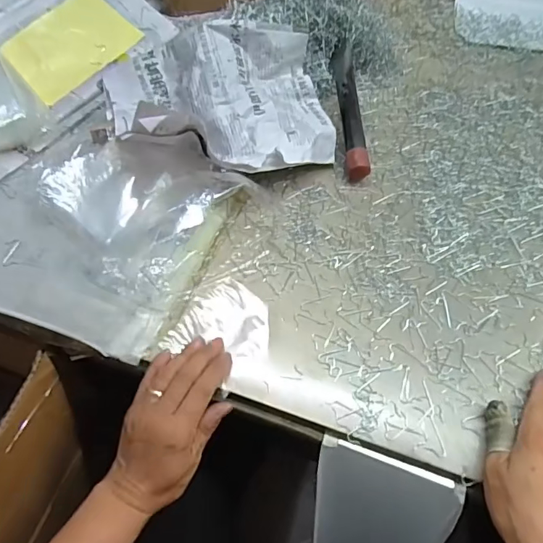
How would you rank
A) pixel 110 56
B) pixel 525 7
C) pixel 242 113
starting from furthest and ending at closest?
pixel 525 7
pixel 110 56
pixel 242 113

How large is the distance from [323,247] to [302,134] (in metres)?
0.139

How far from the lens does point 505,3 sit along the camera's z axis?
780mm

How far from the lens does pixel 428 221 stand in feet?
1.682

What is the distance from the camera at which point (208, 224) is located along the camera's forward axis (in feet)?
1.707

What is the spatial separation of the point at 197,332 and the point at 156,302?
0.189 ft

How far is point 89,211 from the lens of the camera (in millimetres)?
515

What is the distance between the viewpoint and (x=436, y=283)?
46.6 cm

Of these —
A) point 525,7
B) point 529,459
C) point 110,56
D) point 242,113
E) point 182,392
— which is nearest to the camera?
point 529,459

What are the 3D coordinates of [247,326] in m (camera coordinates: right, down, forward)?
(-0.023, 0.053, 0.440)

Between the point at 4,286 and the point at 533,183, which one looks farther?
the point at 533,183

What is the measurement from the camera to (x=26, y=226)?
51.7 cm

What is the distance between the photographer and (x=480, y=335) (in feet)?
1.419

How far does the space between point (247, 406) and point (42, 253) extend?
28.2 cm

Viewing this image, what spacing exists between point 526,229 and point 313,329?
270 mm

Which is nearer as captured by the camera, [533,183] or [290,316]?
[290,316]

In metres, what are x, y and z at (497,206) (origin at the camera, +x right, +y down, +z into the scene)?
(0.261, -0.075, 0.526)

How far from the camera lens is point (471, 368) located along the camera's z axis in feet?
1.357

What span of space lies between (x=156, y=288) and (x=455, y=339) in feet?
0.979

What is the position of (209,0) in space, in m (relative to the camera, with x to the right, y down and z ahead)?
(-0.109, -0.478, 0.805)

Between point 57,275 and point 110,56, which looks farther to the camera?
point 110,56

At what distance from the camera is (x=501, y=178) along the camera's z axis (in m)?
0.553

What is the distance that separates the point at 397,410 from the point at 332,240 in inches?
7.64
